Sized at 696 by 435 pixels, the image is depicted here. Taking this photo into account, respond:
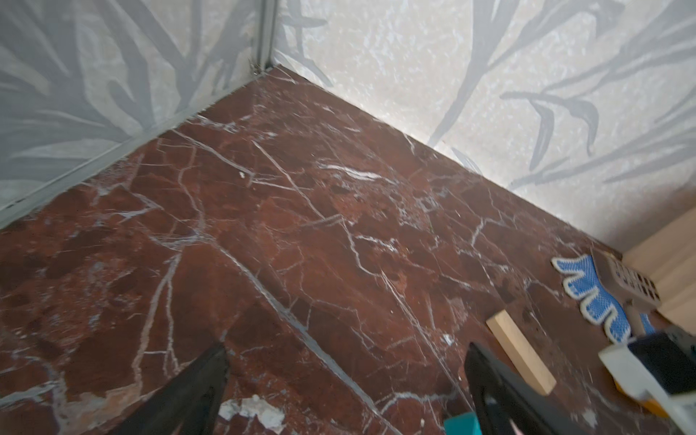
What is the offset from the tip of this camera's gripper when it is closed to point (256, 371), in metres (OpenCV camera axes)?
(-0.066, 0.056, 0.086)

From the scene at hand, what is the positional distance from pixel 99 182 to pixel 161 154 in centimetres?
5.8

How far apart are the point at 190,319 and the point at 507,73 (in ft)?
1.853

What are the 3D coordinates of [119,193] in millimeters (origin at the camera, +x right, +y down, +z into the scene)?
(-205, -19, 220)

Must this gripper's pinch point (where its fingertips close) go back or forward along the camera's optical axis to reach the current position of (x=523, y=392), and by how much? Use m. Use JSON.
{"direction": "back", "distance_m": 0.027}

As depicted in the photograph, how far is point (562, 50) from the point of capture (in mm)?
394

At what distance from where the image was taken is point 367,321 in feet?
0.765

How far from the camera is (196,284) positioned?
199 millimetres

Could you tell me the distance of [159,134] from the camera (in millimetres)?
274

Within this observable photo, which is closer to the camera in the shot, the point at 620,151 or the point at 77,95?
the point at 77,95

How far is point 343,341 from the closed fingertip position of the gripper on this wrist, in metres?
0.131

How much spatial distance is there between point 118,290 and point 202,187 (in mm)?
111

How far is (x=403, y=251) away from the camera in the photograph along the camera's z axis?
30.4 cm

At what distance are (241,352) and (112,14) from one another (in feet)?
1.082

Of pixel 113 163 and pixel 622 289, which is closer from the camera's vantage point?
pixel 113 163

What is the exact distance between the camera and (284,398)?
17.6 centimetres

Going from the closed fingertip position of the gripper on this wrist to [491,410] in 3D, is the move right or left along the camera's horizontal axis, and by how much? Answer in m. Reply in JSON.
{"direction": "right", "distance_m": 0.049}

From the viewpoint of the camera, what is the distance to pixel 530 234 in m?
0.441

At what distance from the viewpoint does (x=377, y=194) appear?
35.2 centimetres

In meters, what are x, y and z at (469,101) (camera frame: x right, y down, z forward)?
(0.238, -0.207, 0.471)

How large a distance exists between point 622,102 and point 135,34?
0.720m

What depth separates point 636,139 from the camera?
0.440 meters

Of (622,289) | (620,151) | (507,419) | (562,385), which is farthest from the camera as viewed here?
(620,151)

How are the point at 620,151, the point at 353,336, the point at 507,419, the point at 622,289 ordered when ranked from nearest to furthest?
the point at 507,419 → the point at 353,336 → the point at 622,289 → the point at 620,151

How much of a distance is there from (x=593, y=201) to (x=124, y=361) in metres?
0.776

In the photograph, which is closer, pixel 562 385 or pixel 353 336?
pixel 353 336

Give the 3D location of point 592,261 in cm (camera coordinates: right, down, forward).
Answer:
(45.1, 7.7, 44.7)
